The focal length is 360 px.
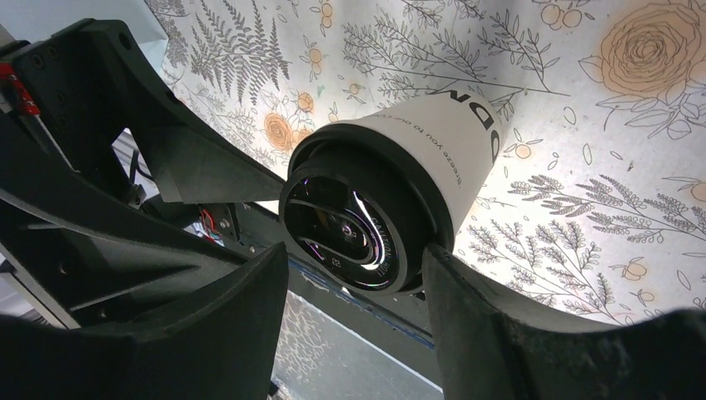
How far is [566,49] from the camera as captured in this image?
0.187 m

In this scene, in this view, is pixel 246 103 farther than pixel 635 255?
Yes

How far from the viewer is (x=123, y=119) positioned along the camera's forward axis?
7.34 inches

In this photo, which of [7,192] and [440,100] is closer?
[7,192]

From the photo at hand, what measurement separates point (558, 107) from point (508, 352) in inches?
7.20

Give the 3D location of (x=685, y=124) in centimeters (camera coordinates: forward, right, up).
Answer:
(17.3, 16.0, 3.9)

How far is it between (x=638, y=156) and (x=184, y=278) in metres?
0.235

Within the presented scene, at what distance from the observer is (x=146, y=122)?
0.186m

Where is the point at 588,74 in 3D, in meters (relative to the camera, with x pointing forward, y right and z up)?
(0.187, 0.121, 0.068)

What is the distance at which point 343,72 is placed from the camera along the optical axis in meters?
0.280

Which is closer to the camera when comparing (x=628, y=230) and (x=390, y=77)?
(x=628, y=230)

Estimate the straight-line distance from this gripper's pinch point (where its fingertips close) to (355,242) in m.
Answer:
0.010

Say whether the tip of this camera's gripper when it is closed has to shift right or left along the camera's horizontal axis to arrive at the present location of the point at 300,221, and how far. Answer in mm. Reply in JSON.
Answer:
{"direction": "left", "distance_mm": 26}

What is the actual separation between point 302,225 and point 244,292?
80 millimetres

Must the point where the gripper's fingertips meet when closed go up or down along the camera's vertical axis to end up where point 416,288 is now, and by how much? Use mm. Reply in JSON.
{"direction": "down", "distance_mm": 20}

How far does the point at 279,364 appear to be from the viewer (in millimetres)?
710

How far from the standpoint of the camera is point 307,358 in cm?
60.5

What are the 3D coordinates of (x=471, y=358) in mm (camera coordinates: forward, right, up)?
(84, 27, -36)

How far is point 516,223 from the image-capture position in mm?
253

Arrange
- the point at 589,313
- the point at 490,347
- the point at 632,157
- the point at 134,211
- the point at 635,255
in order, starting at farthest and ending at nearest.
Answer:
the point at 589,313 → the point at 635,255 → the point at 632,157 → the point at 134,211 → the point at 490,347

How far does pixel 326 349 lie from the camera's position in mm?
540

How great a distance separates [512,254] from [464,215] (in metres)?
0.128

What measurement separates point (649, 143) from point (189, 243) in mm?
228

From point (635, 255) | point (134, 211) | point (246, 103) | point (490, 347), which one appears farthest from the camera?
point (246, 103)

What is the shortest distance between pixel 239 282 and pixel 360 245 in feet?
0.227

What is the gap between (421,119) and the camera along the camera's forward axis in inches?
6.69

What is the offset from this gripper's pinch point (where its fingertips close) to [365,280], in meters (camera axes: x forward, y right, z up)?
(0.016, 0.005, -0.017)
